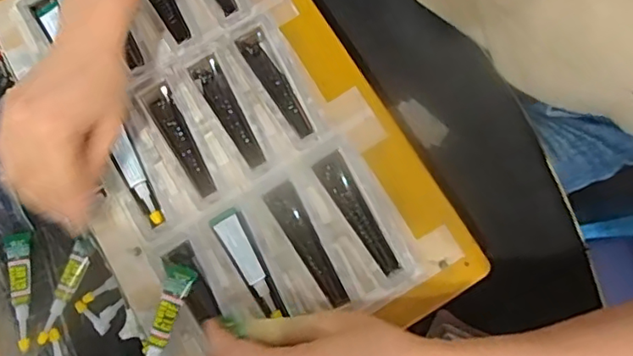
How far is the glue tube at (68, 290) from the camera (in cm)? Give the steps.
Opposite edges: (86, 237), (42, 344)
True size ≈ 8.6 cm
Apparent size = √((86 − 42)² + (344 − 237)²) = 116 px
Focal length ≈ 550 px
Depth = focal length × true size / apparent size = 550 × 8.6 / 116 = 40.8 cm
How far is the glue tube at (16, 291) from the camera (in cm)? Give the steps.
Opposite edges: (19, 232), (22, 350)
True size ≈ 8.8 cm
Apparent size = √((22 − 19)² + (350 − 232)²) = 118 px
Depth = focal length × true size / apparent size = 550 × 8.8 / 118 = 41.0 cm
